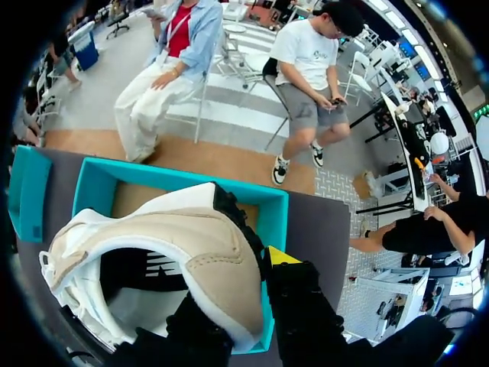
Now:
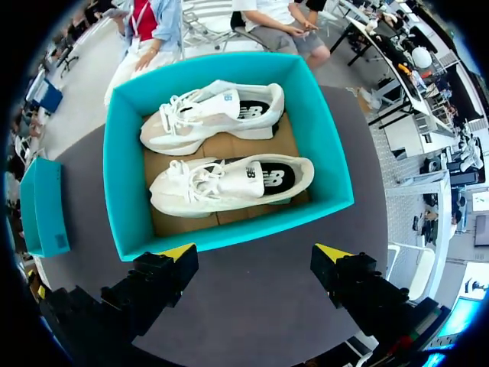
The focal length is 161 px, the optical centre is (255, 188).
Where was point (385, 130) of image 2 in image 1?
[379, 217]
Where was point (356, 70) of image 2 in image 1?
[371, 148]
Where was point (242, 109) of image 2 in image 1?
hidden
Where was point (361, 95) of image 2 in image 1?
[366, 180]
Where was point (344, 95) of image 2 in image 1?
[336, 211]
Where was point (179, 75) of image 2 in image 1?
[143, 174]
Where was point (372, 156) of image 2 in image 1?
[337, 280]
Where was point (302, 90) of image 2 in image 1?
[271, 233]
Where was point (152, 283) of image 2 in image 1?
on the gripper
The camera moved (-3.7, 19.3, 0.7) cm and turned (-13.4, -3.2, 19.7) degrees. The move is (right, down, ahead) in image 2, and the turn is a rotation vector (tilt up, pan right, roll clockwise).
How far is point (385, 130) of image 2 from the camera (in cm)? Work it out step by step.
Same point in image 1: (379, 217)
Lens distortion: too large to triangulate
Depth by eye ≈ 145.8 cm
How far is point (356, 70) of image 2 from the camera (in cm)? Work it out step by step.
Same point in image 1: (371, 148)
Lens distortion: too large to triangulate
Depth by eye ≈ 152.1 cm
